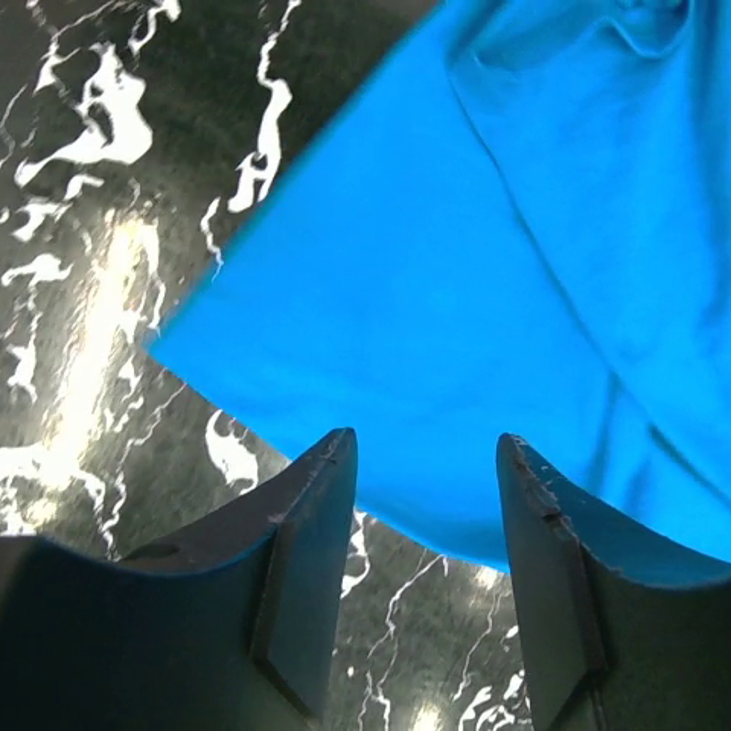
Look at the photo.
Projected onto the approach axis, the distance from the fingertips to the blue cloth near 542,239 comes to 134mm.
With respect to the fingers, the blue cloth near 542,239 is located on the right.
